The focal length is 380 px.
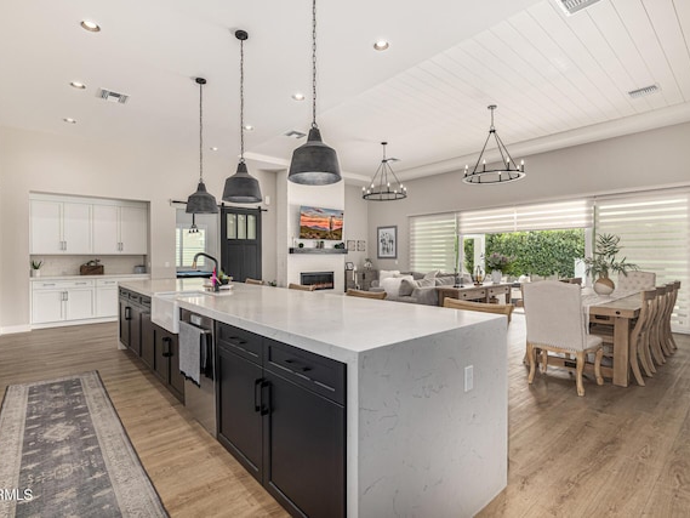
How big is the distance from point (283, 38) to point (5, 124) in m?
5.16

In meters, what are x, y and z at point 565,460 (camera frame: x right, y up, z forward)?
(1.30, -1.19, 2.26)

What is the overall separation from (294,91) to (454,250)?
583 cm

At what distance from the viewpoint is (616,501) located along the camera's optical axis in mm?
1891

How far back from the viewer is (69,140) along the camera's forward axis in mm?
6295

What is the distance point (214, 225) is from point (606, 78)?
8.30 meters

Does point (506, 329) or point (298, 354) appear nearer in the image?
point (298, 354)

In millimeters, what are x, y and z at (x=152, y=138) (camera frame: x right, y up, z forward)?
(-3331, 2069, 6412)

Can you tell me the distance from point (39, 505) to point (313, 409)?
152 cm

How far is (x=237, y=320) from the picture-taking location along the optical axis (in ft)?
6.70

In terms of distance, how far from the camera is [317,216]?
9.03 meters

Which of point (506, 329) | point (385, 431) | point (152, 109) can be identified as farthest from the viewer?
point (152, 109)

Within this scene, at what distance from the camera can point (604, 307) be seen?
11.8ft

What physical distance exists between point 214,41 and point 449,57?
7.99ft

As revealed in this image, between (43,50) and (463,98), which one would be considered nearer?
(43,50)

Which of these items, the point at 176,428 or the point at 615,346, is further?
the point at 615,346

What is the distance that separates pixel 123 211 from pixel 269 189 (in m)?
3.13

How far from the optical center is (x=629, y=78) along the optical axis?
462 cm

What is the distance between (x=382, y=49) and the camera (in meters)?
3.56

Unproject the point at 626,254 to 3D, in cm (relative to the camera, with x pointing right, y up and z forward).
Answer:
(469, 8, 643)

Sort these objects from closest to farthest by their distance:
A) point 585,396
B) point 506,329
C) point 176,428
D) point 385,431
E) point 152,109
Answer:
point 385,431
point 506,329
point 176,428
point 585,396
point 152,109

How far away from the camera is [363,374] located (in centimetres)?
132

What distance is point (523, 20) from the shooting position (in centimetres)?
346
